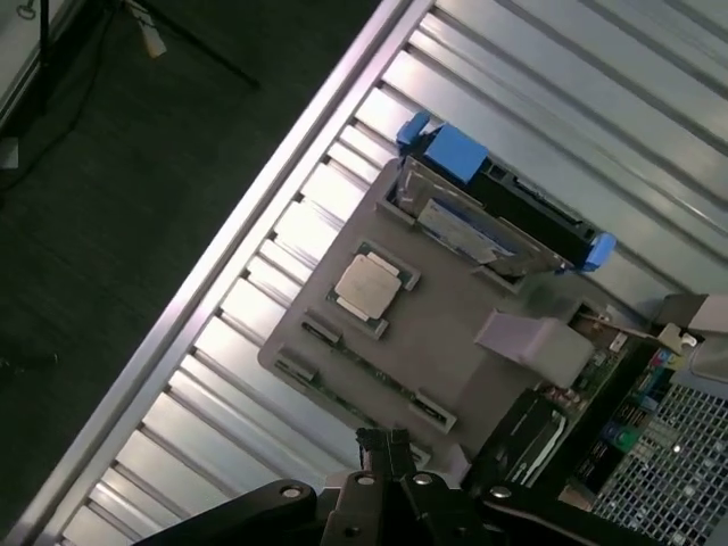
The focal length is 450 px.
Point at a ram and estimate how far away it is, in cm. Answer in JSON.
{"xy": [377, 373], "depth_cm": 36.2}
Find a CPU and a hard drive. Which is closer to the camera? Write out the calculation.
CPU: at (369, 284), depth ≈ 35.8 cm
Hard drive: at (478, 229), depth ≈ 26.0 cm
Depths: 26.0 < 35.8
Closer to the camera: hard drive
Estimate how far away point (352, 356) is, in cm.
36.8
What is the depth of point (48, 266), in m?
1.266
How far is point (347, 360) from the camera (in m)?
0.369
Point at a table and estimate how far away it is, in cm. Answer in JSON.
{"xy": [229, 374], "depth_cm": 38.3}
